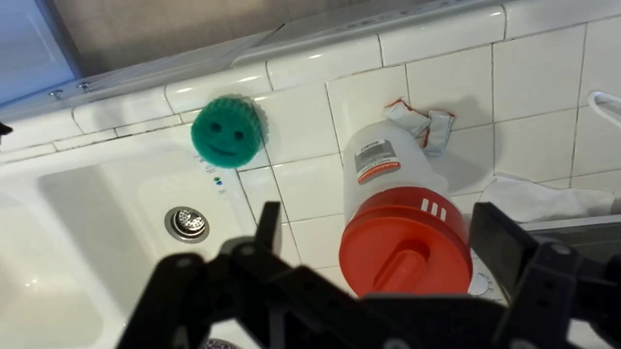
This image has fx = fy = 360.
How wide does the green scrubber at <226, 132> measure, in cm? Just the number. 10.1
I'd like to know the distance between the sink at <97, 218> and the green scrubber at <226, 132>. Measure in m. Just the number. 0.483
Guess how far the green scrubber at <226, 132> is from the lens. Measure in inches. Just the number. 19.6
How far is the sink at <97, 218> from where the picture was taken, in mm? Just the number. 786
